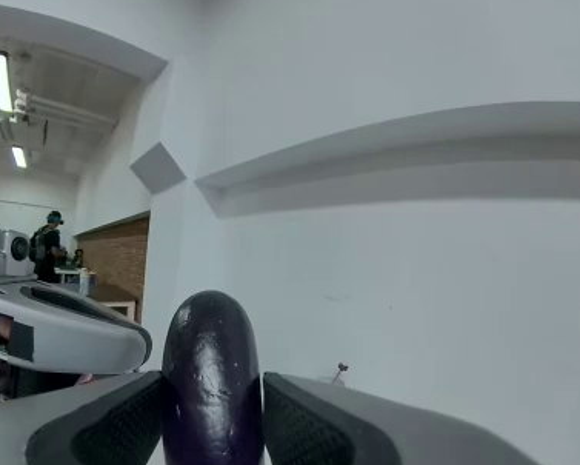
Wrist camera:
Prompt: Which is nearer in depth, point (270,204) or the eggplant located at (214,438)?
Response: eggplant located at (214,438)

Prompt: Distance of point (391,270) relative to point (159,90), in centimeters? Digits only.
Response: 133.8

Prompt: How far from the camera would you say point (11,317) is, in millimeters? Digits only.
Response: 53

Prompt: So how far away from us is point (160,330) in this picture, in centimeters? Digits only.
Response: 96.1

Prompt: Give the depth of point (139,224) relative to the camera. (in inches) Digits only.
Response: 73.1

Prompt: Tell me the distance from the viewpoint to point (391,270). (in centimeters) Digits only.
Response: 66.4

